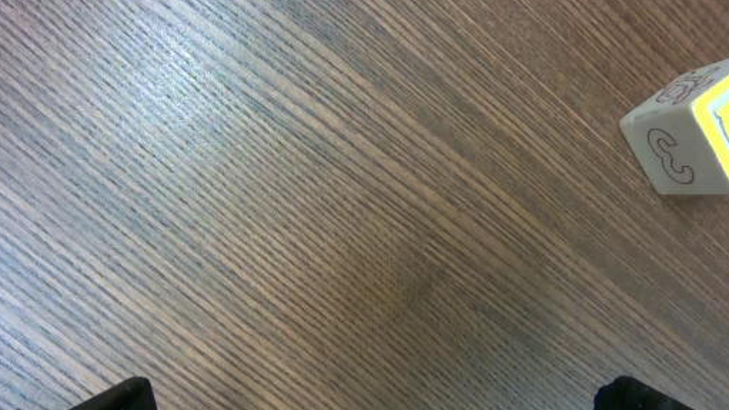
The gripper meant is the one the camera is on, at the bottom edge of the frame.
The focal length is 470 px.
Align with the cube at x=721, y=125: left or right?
right

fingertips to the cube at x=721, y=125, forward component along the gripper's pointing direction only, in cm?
5.5

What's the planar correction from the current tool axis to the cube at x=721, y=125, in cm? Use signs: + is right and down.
9.2, -4.5

